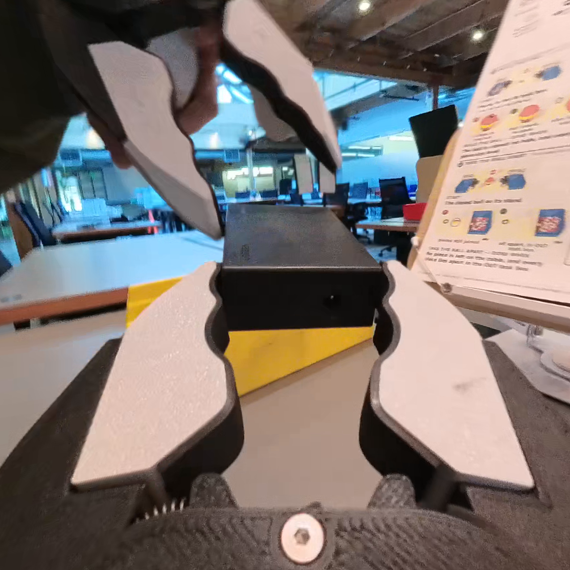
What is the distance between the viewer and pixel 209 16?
0.577ft

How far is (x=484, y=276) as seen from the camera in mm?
345

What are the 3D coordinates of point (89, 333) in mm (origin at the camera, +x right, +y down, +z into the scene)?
(-333, 84, 640)

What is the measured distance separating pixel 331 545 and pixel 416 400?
0.034m

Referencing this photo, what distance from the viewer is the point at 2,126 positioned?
0.777ft

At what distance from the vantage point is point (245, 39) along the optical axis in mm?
171

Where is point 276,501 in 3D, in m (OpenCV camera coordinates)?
(-0.005, 0.154, 0.256)

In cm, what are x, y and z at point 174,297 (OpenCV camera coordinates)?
(-3.2, 0.4, 10.8)

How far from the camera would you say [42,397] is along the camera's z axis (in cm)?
43.4

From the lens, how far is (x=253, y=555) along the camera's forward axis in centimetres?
4.8

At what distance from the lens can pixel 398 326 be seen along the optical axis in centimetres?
9.3

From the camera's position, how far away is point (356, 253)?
129 mm

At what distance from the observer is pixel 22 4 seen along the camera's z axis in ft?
0.676
